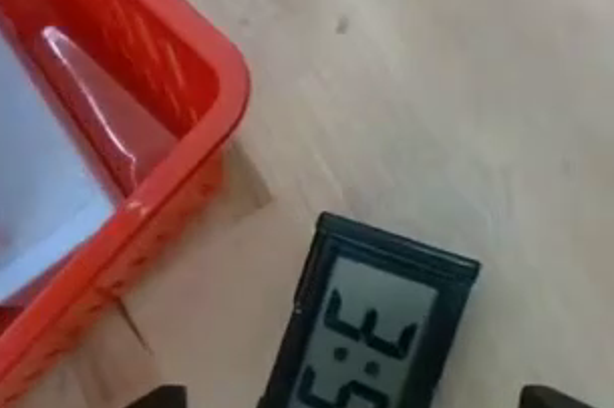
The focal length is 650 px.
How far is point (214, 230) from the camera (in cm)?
15.2
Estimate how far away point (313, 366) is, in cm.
13.7
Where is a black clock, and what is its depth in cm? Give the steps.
Position in the image: (381, 294)
Opposite edges: (277, 353), (430, 404)
Apparent span = √((430 - 277)² + (404 - 353)²) = 161 px
Physical span ≈ 3.3 cm
Distance = focal length × physical span / apparent span = 650 × 3.3 / 161 = 13.3 cm
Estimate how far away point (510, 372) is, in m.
0.14
